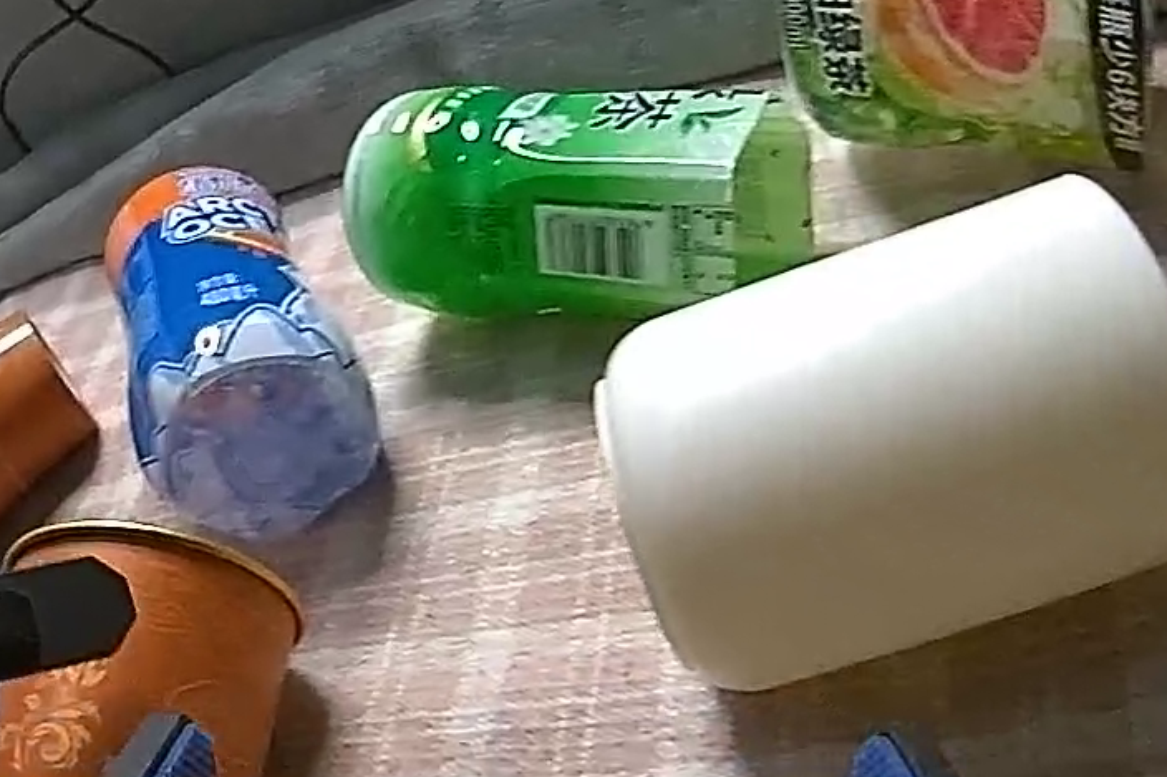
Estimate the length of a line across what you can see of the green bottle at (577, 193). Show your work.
True span ~ 5.6 cm
Edge pixels: (577, 93), (577, 310)
Span in the image = 310 - 93 = 217 px
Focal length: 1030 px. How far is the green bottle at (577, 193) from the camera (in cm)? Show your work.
Depth = focal length * true span / span in the image = 1030 * 5.6 / 217 = 26.6 cm
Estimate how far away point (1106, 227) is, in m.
0.14
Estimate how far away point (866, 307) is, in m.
0.15
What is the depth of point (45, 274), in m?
0.45
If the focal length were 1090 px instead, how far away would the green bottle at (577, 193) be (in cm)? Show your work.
Depth = focal length * true span / span in the image = 1090 * 5.6 / 217 = 28.1 cm
